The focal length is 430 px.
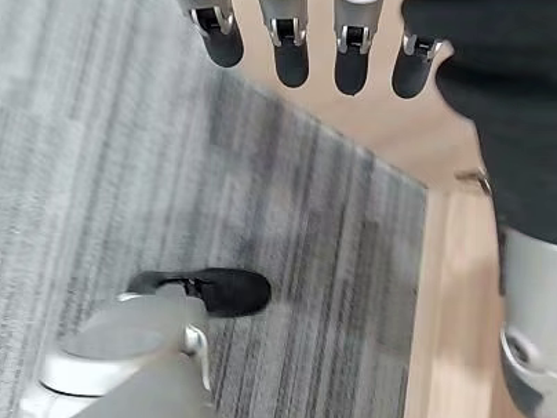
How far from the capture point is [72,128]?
0.57 meters

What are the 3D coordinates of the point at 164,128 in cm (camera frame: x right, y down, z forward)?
(-15.1, -10.9, 59.7)

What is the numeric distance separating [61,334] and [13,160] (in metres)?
0.22

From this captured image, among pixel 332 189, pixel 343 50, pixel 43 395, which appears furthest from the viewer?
pixel 332 189

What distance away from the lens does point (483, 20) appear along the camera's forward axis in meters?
0.05

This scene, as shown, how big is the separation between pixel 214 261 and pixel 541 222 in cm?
56.0

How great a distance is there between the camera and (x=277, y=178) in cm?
62.7

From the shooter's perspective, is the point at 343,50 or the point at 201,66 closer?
the point at 343,50

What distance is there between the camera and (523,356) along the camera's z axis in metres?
0.08

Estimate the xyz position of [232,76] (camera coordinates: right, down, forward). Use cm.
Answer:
(-6.4, -19.0, 62.0)

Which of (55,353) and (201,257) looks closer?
(55,353)

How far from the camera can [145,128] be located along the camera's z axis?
1.943 feet

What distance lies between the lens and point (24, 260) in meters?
0.56

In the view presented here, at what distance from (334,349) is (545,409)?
578mm

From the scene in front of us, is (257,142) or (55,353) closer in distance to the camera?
(55,353)

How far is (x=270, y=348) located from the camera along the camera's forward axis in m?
0.61

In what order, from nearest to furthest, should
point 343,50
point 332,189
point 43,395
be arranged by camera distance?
point 343,50 → point 43,395 → point 332,189

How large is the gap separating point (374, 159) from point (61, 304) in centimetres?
46.7

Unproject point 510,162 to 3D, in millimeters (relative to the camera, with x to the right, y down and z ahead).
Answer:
(33, -7, 58)

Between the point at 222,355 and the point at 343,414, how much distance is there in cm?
20.0

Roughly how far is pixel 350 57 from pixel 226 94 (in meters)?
0.47

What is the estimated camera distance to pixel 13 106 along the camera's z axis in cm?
56.3

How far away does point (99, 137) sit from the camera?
0.58m
